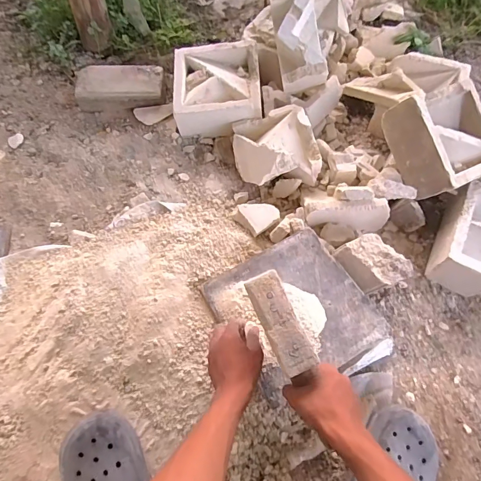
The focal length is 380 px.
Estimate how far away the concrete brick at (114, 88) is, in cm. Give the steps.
Endpoints: (74, 89), (164, 84)
Real size: about 22.7 cm
Size in the image = sqrt((164 - 74)^2 + (89 - 84)^2) = 90 px
Distance from the camera = focal length * real size / size in the image = 380 * 22.7 / 90 = 95.8 cm
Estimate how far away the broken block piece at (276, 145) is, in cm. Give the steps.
Endpoints: (232, 147), (318, 147)
Real size: about 19.0 cm
Size in the image = 318 - 232 = 86 px
Distance from the camera = focal length * real size / size in the image = 380 * 19.0 / 86 = 84.0 cm
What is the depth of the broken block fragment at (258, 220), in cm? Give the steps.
Endpoints: (231, 217), (280, 217)
Real size: about 9.9 cm
Size in the image = 280 - 231 = 49 px
Distance from the camera = focal length * real size / size in the image = 380 * 9.9 / 49 = 76.8 cm
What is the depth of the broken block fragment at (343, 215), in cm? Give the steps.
Endpoints: (305, 214), (389, 215)
Real size: about 17.6 cm
Size in the image = sqrt((389 - 305)^2 + (215 - 214)^2) = 84 px
Distance from the camera = focal length * real size / size in the image = 380 * 17.6 / 84 = 79.6 cm
